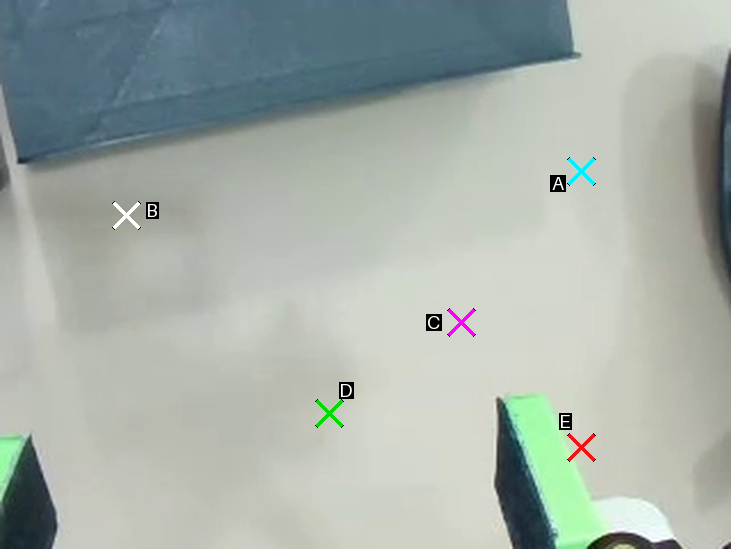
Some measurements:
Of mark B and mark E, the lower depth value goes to mark B.
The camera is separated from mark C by 36.1 cm.
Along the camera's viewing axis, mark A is 37.9 cm out.
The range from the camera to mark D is 34.5 cm.
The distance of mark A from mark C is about 9.2 cm.
